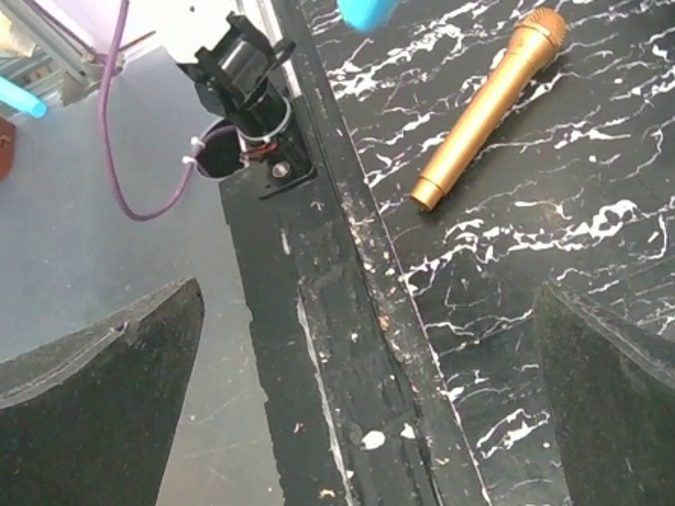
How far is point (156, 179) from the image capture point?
72.9 cm

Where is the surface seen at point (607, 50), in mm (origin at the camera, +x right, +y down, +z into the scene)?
(264, -198, 554)

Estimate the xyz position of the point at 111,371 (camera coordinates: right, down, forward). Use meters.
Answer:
(-0.038, 0.020, 0.103)

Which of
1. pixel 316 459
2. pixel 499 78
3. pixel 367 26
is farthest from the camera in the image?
pixel 499 78

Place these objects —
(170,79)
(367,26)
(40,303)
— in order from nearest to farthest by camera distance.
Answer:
(367,26), (40,303), (170,79)

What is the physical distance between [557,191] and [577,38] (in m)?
0.183

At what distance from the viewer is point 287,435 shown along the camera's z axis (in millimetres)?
511

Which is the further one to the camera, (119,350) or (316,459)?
(316,459)

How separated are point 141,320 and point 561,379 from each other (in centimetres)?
8.7

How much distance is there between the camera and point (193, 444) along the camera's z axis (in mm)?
544

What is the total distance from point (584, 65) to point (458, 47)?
0.139 metres

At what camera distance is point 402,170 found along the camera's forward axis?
587 millimetres

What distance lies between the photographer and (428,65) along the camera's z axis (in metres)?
0.638

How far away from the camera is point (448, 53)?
2.081ft

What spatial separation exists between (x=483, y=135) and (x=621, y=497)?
1.566ft

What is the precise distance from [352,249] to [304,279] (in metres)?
0.055

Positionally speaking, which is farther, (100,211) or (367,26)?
(100,211)

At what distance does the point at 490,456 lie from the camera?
438mm

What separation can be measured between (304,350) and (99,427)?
17.54 inches

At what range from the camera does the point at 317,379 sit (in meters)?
0.523

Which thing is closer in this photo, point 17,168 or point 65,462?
point 65,462

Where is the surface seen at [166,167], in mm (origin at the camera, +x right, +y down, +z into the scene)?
(-208, -105, 732)

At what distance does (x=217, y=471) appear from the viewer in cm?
52.2
